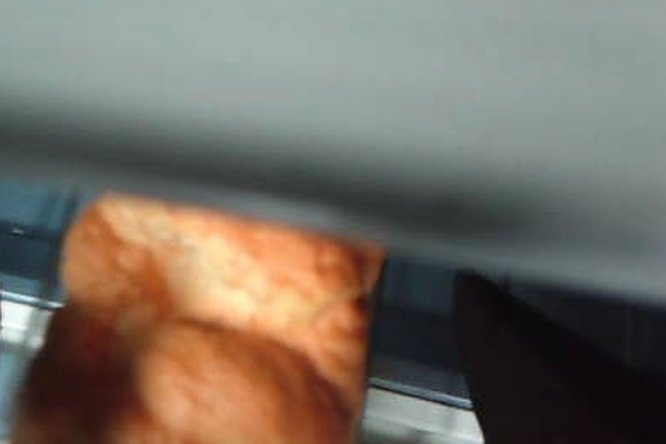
[request] What lateral offset do the fingertips have to make up to be aligned with the bread seen at (190, 397)?
[reply] Left: 0.6 centimeters
